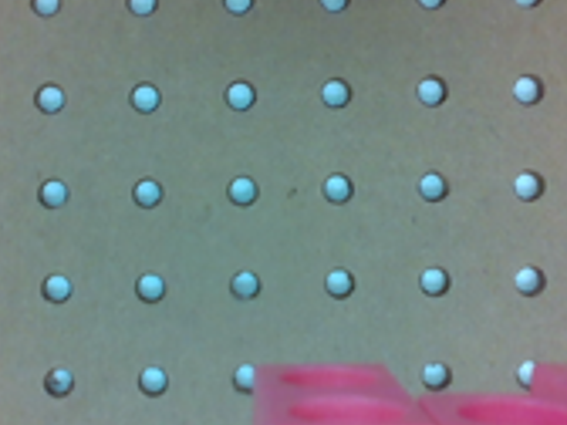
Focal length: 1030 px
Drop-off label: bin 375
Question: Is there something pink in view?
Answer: Yes, at the bottom.

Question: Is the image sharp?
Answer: No, it's slightly blurry.

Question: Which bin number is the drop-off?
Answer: Bin 375

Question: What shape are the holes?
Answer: The holes are round.

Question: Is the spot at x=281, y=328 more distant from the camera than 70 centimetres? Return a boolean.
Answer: False

